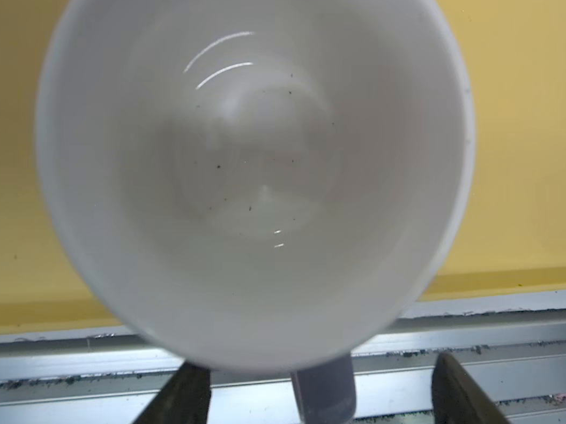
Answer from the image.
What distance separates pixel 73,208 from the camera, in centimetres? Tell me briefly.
In this image, the depth of pixel 73,208 is roughly 7.2 centimetres.
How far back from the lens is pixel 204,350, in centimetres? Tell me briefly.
The camera is separated from pixel 204,350 by 7.5 centimetres.
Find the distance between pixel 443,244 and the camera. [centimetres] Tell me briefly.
The distance from the camera to pixel 443,244 is 7.7 centimetres.
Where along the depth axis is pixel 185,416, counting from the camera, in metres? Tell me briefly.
Pixel 185,416 has a depth from the camera of 0.085 metres.
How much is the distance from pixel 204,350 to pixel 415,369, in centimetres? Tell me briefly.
The 3D distance between pixel 204,350 and pixel 415,369 comes to 14.6 centimetres.
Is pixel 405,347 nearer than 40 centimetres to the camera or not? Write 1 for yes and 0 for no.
1
